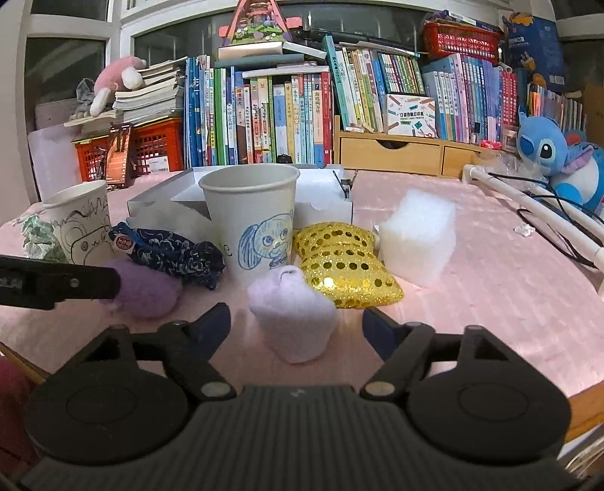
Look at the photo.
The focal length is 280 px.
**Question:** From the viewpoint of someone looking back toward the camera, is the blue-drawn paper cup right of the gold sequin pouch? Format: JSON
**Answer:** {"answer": "yes"}

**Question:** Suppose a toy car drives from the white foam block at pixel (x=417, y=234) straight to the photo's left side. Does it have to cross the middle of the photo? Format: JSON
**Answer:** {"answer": "yes"}

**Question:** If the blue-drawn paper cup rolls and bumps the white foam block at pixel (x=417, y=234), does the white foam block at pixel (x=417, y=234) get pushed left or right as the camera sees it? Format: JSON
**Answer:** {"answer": "right"}

